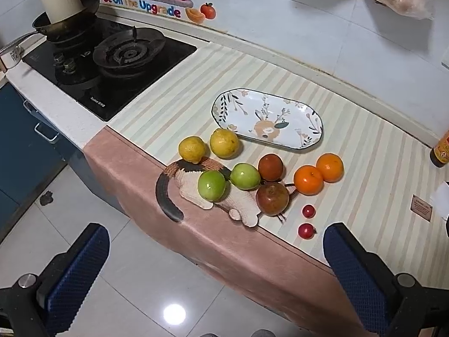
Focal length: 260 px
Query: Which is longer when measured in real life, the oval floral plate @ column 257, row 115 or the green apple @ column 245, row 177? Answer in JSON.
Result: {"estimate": "oval floral plate"}
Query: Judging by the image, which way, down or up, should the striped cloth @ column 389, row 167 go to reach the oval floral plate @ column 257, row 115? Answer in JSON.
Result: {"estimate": "up"}
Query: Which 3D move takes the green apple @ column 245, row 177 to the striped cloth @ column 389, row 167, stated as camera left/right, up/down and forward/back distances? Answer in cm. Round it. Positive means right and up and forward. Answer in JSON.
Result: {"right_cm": 39, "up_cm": 1, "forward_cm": 5}
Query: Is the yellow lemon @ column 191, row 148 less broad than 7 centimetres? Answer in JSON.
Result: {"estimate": true}
